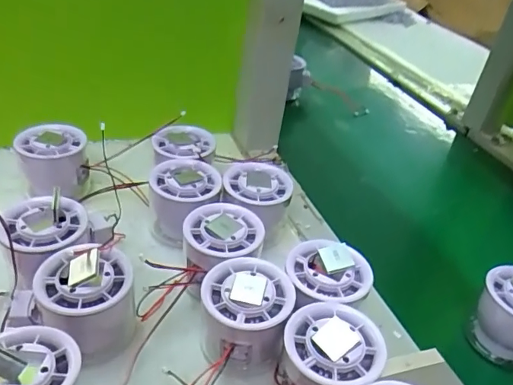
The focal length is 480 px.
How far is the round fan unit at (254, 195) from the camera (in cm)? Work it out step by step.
Edge pixels: (228, 167), (284, 215)
Real span ≈ 6.3 cm
Span in the image = √((284 - 228)² + (215 - 167)²) = 74 px
Distance from the camera = focal length · real span / span in the image = 480 · 6.3 / 74 = 40.9 cm
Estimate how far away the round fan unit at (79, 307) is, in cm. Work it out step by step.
Edge pixels: (89, 243), (90, 363)
Real span ≈ 7.6 cm
Span in the image = √((90 - 89)² + (363 - 243)²) = 120 px
Distance from the camera = focal length · real span / span in the image = 480 · 7.6 / 120 = 30.4 cm
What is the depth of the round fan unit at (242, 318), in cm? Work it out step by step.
Edge pixels: (247, 257), (247, 377)
Real span ≈ 7.8 cm
Span in the image = 377 - 257 = 120 px
Distance from the camera = focal length · real span / span in the image = 480 · 7.8 / 120 = 31.2 cm
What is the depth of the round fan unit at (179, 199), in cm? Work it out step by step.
Edge pixels: (181, 158), (181, 246)
Real span ≈ 7.3 cm
Span in the image = 246 - 158 = 88 px
Distance from the camera = focal length · real span / span in the image = 480 · 7.3 / 88 = 39.8 cm
